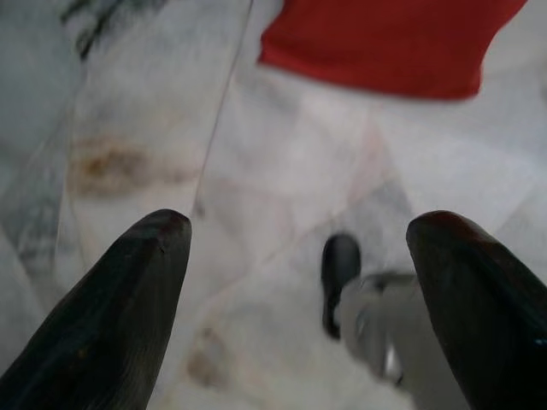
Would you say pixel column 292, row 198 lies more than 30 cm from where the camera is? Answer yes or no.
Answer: Yes
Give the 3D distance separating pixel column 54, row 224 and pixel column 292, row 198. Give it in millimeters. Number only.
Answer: 451
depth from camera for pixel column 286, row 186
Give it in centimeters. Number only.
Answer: 63.7
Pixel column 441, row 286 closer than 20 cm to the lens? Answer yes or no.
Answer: Yes
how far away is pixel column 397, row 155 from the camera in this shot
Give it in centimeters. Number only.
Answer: 63.1
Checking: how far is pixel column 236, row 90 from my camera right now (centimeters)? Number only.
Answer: 63.4
